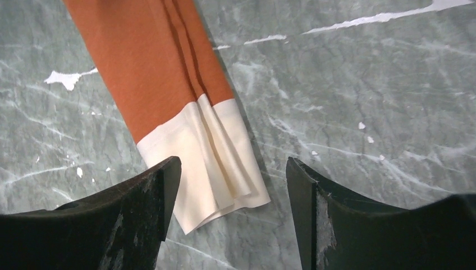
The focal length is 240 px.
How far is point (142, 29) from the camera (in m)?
0.183
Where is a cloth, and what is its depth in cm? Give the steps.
Location: (144, 35)
Endpoints: (125, 121), (223, 72)
Size in the image = sqrt((223 - 125)^2 + (121 - 72)^2) = 110 px
True size ≈ 8.3 cm
Depth = focal length * true size / size in the image = 240 * 8.3 / 110 = 18.1 cm
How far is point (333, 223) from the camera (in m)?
0.073
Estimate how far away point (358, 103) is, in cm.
16.2
